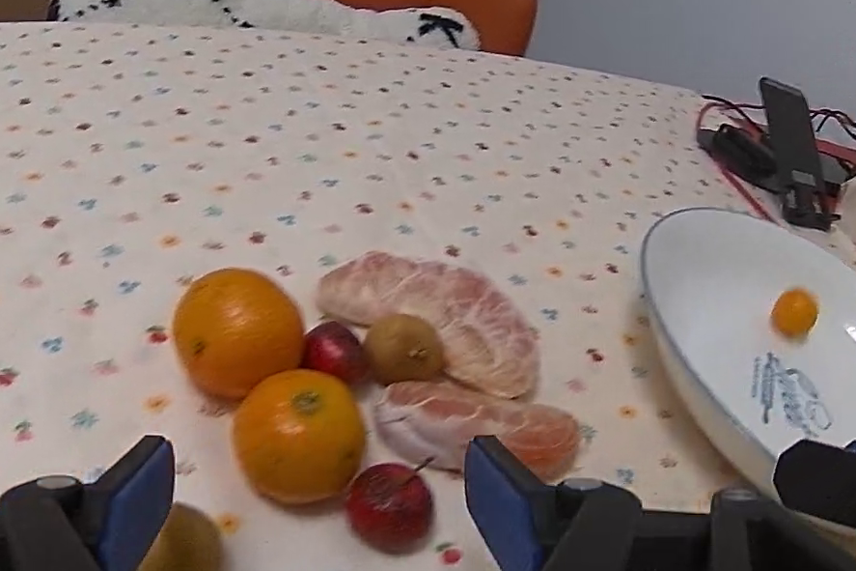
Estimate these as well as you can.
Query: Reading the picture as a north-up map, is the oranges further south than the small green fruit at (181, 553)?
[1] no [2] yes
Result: [1] no
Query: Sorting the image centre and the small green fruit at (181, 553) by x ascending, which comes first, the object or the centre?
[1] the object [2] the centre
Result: [1] the object
